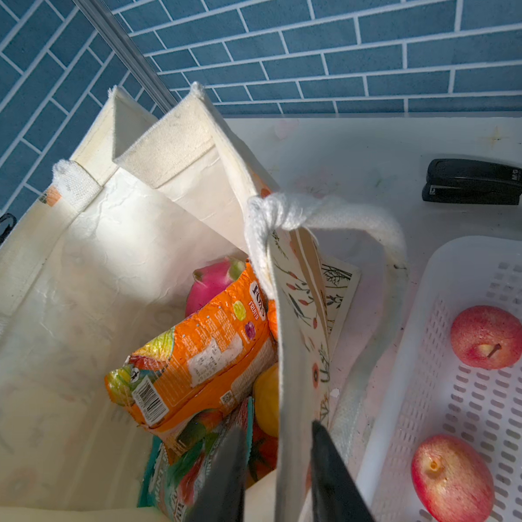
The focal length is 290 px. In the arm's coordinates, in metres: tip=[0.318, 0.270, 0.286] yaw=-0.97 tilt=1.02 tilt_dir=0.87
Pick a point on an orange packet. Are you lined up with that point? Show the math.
Orange packet: pixel (202, 357)
Where the gripper would land if lowered vertically: (372, 442)
Error right in the picture ≈ -0.096 m
Error up in the picture ≈ 0.053 m
Picture right, in the arm's axes = (cos(yaw), sin(yaw)) = (cos(-0.97), sin(-0.97)) = (0.565, -0.825)
Picture up, in the arm's axes = (-sin(yaw), cos(yaw)) = (0.825, 0.565)
Move = error right × picture right + error up × picture up = -0.096 × (0.565, -0.825) + 0.053 × (0.825, 0.565) = (-0.011, 0.109) m
Goal = tip + move = (0.318, 0.270) + (-0.011, 0.109) = (0.307, 0.379) m
Length of the move = √((-0.011)² + 0.109²) = 0.110 m
Lined up (within 0.02 m)? 0.110 ≥ 0.02, so no
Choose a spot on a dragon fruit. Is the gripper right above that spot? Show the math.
Dragon fruit: pixel (210, 285)
Where the gripper would land if lowered vertically: (372, 442)
Error right in the picture ≈ -0.113 m
Error up in the picture ≈ 0.126 m
Picture right, in the arm's axes = (cos(yaw), sin(yaw)) = (cos(-0.97), sin(-0.97)) = (0.565, -0.825)
Picture up, in the arm's axes = (-sin(yaw), cos(yaw)) = (0.825, 0.565)
Move = error right × picture right + error up × picture up = -0.113 × (0.565, -0.825) + 0.126 × (0.825, 0.565) = (0.040, 0.164) m
Goal = tip + move = (0.318, 0.270) + (0.040, 0.164) = (0.358, 0.434) m
Length of the move = √(0.040² + 0.164²) = 0.169 m
Lined up (within 0.02 m)? 0.169 ≥ 0.02, so no
